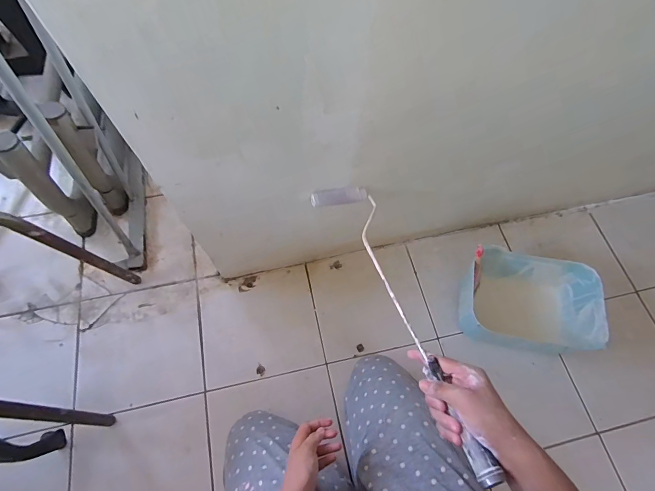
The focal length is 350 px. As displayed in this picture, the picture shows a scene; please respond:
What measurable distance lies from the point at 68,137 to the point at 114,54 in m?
0.518

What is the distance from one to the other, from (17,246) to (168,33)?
96.7cm

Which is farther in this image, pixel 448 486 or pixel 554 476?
pixel 448 486

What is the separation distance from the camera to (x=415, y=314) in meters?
0.988

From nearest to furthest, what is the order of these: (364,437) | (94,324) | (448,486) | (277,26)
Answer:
(277,26) → (448,486) → (364,437) → (94,324)

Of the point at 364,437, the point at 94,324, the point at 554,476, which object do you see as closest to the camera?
the point at 554,476

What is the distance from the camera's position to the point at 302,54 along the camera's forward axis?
45.0cm

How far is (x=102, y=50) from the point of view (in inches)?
15.18

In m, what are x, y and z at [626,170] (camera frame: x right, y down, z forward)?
(0.941, -0.231, 1.086)

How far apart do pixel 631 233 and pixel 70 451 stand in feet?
5.518

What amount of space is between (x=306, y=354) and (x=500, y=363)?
50.7cm

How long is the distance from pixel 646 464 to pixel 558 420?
0.928 feet

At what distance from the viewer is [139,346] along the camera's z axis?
0.887 meters

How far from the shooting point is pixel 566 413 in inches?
33.11

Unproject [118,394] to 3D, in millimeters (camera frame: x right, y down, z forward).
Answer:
(-510, 367, 840)

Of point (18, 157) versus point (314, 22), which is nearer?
point (314, 22)

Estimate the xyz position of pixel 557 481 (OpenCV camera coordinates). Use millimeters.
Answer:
(228, 233, 326)

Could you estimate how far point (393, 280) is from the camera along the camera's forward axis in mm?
1020

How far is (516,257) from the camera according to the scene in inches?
34.37

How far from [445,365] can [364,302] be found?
1.721ft

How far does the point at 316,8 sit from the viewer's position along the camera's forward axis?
40.8cm

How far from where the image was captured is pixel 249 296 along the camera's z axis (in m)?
0.943

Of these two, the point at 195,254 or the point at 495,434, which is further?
the point at 195,254
